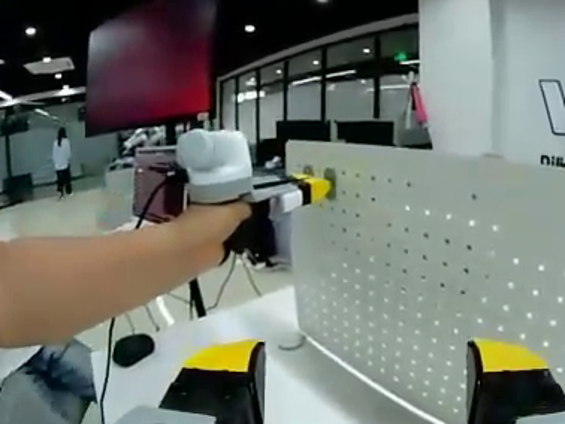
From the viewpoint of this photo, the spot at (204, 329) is 63cm away.
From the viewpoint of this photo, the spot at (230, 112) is 619cm away.
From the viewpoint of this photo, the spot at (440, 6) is 208cm away.
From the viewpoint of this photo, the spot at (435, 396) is 33cm away.
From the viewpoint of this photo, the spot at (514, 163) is 21cm away.
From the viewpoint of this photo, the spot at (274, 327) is 63cm away.
